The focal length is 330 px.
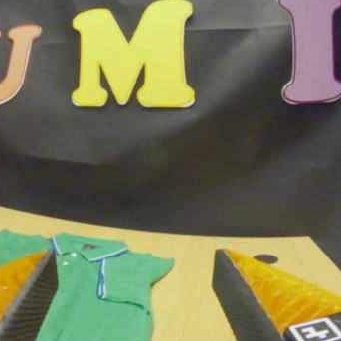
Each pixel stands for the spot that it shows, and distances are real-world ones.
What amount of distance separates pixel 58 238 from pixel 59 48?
0.612m

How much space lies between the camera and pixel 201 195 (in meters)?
0.802

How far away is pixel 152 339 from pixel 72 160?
2.012ft

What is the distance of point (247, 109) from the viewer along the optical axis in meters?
0.713

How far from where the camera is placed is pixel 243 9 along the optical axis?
25.90 inches

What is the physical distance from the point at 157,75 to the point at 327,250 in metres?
0.668

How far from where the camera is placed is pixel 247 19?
0.659 metres

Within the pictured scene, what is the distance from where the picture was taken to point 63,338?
360mm

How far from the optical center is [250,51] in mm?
671

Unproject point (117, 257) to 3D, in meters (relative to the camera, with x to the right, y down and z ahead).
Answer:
(-0.103, 0.208, 0.626)

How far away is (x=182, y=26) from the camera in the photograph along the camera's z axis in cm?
71.4

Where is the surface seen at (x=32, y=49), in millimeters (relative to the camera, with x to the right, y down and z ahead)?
(-427, -414, 843)

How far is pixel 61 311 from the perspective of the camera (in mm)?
423

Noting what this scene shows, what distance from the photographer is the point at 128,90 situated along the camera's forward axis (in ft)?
2.581

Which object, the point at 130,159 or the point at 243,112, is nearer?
the point at 243,112

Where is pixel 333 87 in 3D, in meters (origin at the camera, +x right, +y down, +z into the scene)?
(0.376, -0.196, 0.630)

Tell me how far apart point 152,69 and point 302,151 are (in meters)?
0.438

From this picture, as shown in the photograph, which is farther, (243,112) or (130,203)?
(130,203)

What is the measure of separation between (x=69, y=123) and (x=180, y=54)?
1.224 feet

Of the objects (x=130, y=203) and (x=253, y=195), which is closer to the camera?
(x=253, y=195)

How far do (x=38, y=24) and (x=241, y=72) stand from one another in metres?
0.654
